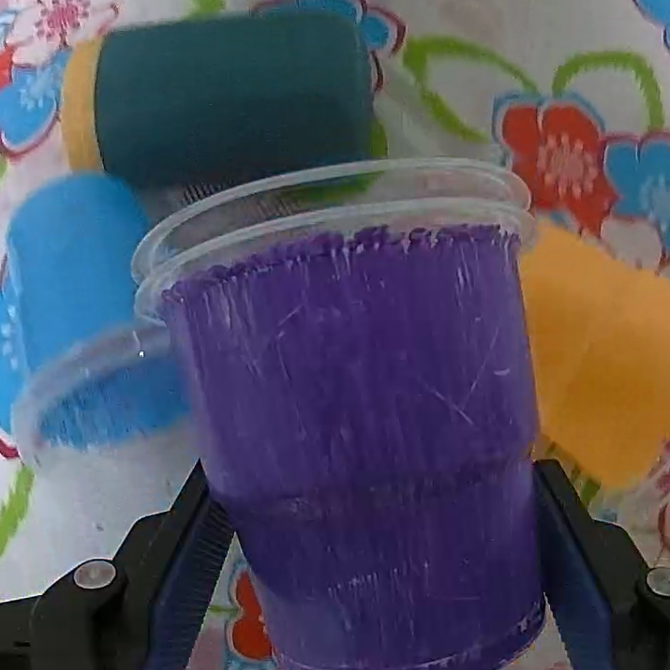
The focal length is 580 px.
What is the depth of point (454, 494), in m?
0.081
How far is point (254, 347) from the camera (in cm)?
8.0
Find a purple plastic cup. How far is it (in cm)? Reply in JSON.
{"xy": [341, 309], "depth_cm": 7.8}
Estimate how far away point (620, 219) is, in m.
0.230
